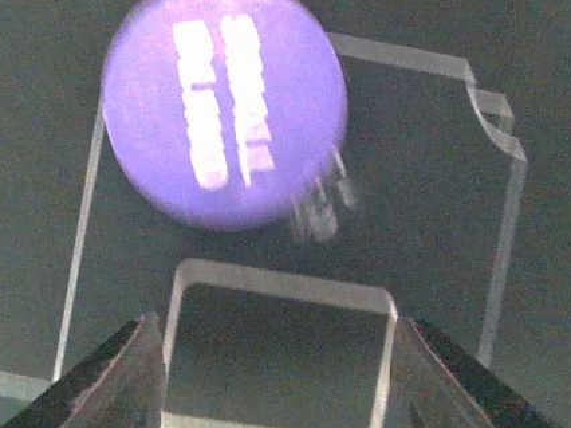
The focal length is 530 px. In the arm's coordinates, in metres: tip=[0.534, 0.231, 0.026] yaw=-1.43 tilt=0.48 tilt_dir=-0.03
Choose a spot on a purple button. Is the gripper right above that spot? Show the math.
Purple button: at (224, 106)
Spot straight below the gripper: (273, 329)
Offset right in the image ≈ -0.010 m
Offset up in the image ≈ 0.044 m
Image right, in the arm's axes = (cos(yaw), sin(yaw)) = (cos(-1.43), sin(-1.43)) = (0.140, -0.990)
Image up, in the arm's axes = (-sin(yaw), cos(yaw)) = (0.990, 0.140)
Move = offset right × image right + offset up × image up = -0.010 × (0.140, -0.990) + 0.044 × (0.990, 0.140) = (0.042, 0.016) m
Goal = tip + move = (0.534, 0.231) + (0.042, 0.016) = (0.576, 0.247) m
Length of the move = √(0.042² + 0.016²) = 0.045 m
Lined up (within 0.02 m)? 0.045 ≥ 0.02, so no
